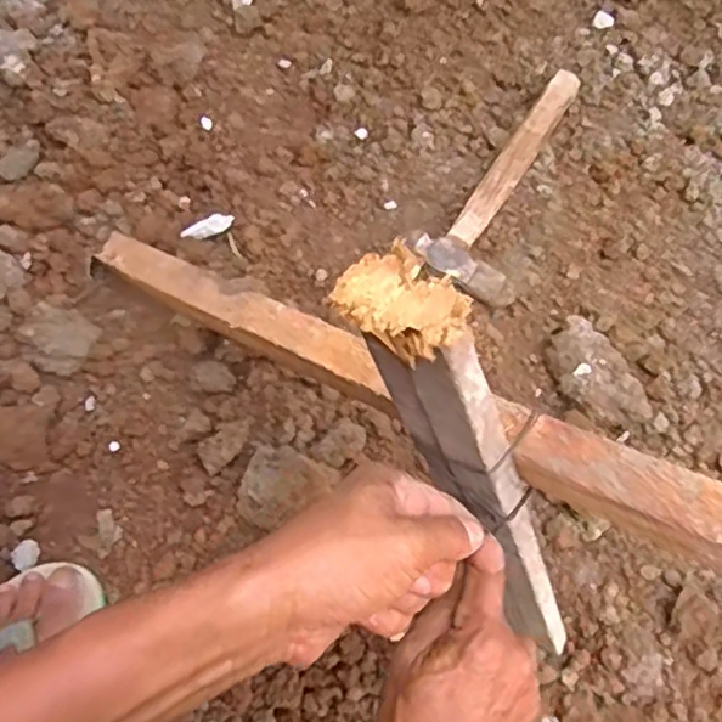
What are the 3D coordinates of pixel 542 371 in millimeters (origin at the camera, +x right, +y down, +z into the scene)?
(169, 10, 720)

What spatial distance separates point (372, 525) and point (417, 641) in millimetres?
123

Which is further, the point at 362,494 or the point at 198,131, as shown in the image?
the point at 198,131

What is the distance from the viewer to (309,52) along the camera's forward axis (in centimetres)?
86.3

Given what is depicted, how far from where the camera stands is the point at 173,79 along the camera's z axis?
811 mm

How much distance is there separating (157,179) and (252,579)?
0.571 m

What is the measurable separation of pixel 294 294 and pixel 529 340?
0.232 m

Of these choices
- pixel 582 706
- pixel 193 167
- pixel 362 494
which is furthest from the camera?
pixel 193 167

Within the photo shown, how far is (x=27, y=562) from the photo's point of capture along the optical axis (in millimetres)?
642

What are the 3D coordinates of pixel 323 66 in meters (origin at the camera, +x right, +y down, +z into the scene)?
(-0.041, -0.327, 0.858)

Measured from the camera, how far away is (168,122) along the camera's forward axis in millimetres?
795

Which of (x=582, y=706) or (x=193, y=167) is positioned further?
(x=193, y=167)

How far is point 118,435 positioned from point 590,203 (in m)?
0.516

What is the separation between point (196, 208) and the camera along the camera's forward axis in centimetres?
79.5

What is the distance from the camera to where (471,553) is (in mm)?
387

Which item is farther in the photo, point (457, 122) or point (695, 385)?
point (457, 122)

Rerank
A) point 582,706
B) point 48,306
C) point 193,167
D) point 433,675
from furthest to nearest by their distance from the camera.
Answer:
point 193,167 > point 48,306 > point 582,706 > point 433,675

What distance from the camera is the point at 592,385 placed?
0.694 metres

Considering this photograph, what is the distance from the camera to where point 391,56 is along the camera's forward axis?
857 mm

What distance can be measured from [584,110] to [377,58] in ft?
0.769

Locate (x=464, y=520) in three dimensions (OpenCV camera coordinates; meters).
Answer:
(0.053, 0.082, 0.395)

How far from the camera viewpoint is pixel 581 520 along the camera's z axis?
0.662 m

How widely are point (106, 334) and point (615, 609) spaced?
520 millimetres
